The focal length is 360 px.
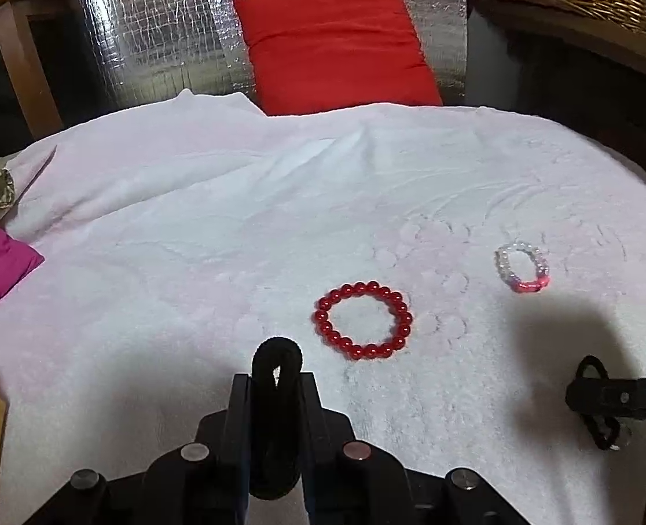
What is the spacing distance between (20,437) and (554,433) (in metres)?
0.348

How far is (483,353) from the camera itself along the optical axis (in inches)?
8.07

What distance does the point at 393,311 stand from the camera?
0.238 meters

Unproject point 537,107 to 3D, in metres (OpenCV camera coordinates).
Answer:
(0.708, -0.504, 0.920)

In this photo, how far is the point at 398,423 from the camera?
0.583 feet

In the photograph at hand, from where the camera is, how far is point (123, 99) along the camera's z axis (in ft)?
2.566

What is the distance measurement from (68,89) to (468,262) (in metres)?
0.915

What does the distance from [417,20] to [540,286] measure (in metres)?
0.848

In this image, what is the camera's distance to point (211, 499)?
0.201 feet

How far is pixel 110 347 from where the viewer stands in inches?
8.78

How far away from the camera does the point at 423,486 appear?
71 mm

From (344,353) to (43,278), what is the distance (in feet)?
1.098

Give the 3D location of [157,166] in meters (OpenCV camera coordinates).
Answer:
(-0.217, -0.133, 0.430)

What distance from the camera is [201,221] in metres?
0.343

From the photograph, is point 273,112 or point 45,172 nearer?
point 45,172

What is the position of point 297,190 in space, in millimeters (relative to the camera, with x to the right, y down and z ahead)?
(-26, -76, 368)

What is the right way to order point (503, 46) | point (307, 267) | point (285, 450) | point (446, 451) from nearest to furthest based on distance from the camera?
point (285, 450)
point (446, 451)
point (307, 267)
point (503, 46)

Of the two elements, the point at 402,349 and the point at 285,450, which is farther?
the point at 402,349

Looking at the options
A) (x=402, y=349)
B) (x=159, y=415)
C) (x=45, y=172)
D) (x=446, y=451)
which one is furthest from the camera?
(x=45, y=172)

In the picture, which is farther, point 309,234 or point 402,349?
point 309,234

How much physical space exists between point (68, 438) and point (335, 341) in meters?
0.189

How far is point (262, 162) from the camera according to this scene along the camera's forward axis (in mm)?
441

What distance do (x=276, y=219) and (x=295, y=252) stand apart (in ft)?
0.180
